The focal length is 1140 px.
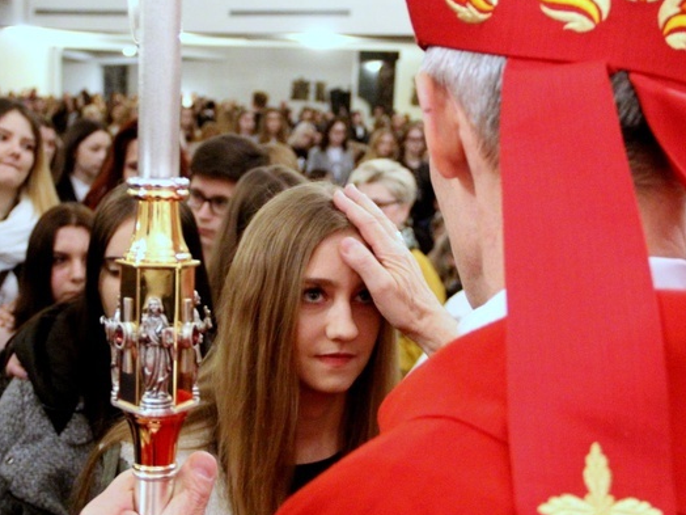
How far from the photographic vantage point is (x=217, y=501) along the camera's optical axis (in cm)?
196

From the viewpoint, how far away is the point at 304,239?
6.84 feet

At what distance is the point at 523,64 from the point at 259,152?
304 centimetres

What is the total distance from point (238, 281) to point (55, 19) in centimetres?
1597

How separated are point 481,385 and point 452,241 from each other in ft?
0.75

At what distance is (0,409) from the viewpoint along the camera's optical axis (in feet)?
8.26

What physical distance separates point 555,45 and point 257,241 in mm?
1131

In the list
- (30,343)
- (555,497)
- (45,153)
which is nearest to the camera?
(555,497)

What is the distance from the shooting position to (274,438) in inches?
78.7

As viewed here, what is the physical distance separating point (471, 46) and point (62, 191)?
16.6 ft

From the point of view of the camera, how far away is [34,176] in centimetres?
468

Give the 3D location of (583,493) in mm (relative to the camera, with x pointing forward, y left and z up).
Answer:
(996, -212, -208)

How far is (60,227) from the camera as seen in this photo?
3453mm

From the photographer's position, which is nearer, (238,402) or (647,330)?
(647,330)

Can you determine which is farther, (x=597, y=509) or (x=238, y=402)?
(x=238, y=402)

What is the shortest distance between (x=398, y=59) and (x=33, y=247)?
13152 mm

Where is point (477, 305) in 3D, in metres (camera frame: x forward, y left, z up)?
(1.27, -0.15, -0.05)

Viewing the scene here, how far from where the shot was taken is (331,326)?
2.04 meters

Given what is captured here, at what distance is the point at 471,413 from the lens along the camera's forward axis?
3.39ft

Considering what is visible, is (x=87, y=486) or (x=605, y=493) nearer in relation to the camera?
(x=605, y=493)

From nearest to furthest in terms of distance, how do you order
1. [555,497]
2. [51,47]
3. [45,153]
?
[555,497] < [45,153] < [51,47]

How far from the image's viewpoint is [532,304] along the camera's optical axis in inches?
40.5

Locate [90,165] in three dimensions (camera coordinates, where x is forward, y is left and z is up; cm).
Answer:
(605, 132, 48)
